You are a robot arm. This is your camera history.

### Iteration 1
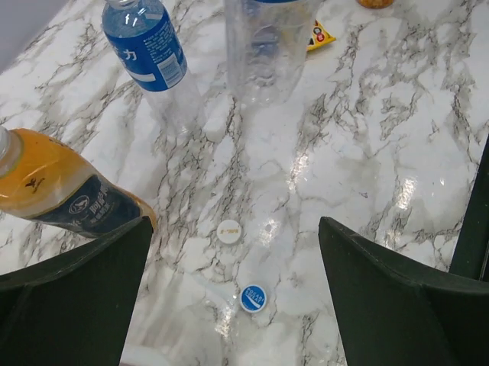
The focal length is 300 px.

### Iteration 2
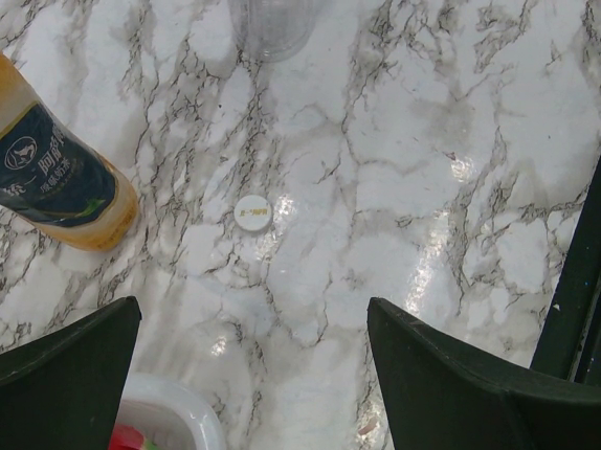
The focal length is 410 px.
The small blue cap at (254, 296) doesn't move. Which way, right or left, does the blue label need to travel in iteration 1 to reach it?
right

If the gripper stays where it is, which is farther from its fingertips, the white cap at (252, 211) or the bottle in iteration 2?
white cap

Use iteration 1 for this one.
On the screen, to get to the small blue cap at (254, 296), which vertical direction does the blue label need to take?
down

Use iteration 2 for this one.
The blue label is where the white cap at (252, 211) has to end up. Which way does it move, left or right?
left

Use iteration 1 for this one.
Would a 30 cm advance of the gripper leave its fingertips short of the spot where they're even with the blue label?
no

